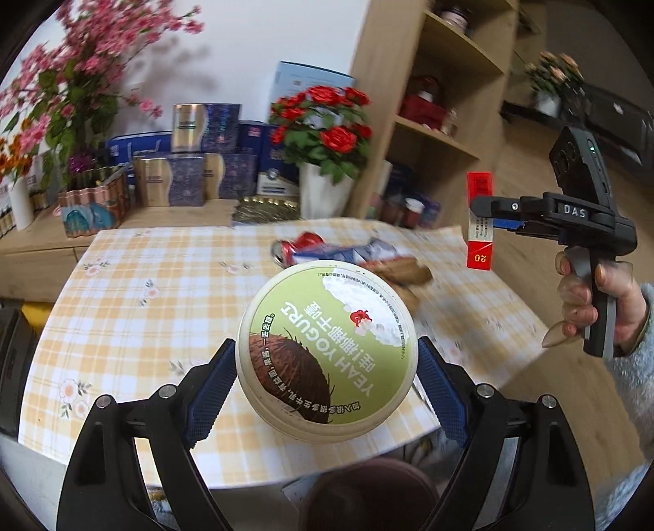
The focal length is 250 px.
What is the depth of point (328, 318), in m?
0.102
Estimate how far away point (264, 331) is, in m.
0.094
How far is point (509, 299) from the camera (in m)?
0.631
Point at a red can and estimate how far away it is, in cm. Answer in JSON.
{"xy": [282, 251], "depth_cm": 48.4}
